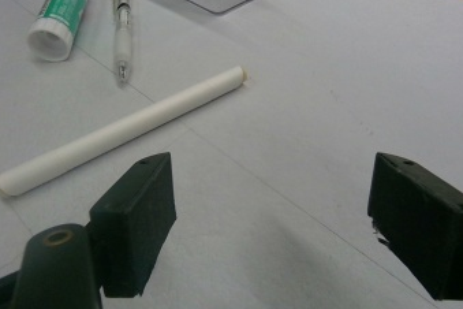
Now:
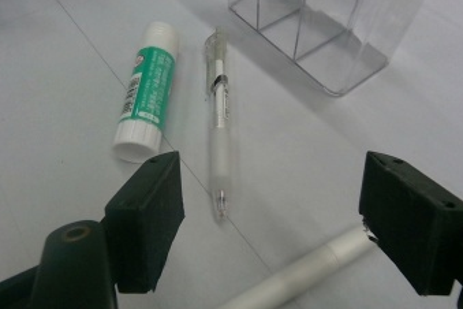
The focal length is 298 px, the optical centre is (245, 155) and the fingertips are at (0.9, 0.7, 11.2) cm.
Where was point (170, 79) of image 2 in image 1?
[80, 5]
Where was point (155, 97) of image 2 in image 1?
[64, 9]
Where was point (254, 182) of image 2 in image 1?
[151, 61]
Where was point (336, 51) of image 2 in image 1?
out of view
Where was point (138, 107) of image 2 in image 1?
[50, 11]
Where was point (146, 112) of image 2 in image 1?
[56, 15]
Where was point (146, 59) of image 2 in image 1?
out of view
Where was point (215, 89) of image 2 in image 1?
[118, 11]
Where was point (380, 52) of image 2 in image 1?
out of view
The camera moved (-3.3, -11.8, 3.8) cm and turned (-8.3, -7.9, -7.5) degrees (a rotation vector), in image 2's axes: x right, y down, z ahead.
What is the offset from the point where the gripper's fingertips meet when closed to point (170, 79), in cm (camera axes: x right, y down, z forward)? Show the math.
In image 1: (80, 5)
Lens distortion: small
With the camera's turn undone = (80, 5) rotated by (8.3, 7.9, 7.5) degrees = (142, -61)
Disparity in y = -61 − 79 = -140 px
Pixels from centre = -61 − 155 = -216 px
Depth = (focal length × move down − pixels from centre × move ahead) / disparity = (298 × (-11.8) − (-216) × 3.8) / (-140) = (-3516.4 − (-820.8)) / (-140) = -2695.6 / (-140) = 19.3 cm
Right of the camera = (x − centre x) × depth / focal length = (170 − 245) × 19.3 / 298 = -4.9 cm
Down from the camera = (y − centre y) × depth / focal length = (79 − 155) × 19.3 / 298 = -4.9 cm
Offset = (right, down, depth) − fingertips = (-4.9, -4.9, 19.3) − (0.9, 0.7, 11.2) = (-5.8, -5.6, 8.1) cm
Between the fingers? no
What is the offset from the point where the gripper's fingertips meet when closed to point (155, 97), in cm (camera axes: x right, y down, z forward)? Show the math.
In image 1: (64, 9)
Lens distortion: small
With the camera's turn undone = (64, 9) rotated by (8.3, 7.9, 7.5) degrees = (126, -57)
Disparity in y = -57 − 97 = -154 px
Pixels from centre = -57 − 155 = -212 px
Depth = (focal length × move down − pixels from centre × move ahead) / disparity = (298 × (-11.8) − (-212) × 3.8) / (-154) = (-3516.4 − (-805.6)) / (-154) = -2710.8 / (-154) = 17.6 cm
Right of the camera = (x − centre x) × depth / focal length = (155 − 245) × 17.6 / 298 = -5.3 cm
Down from the camera = (y − centre y) × depth / focal length = (97 − 155) × 17.6 / 298 = -3.4 cm
Offset = (right, down, depth) − fingertips = (-5.3, -3.4, 17.6) − (0.9, 0.7, 11.2) = (-6.2, -4.1, 6.4) cm
Between the fingers? no
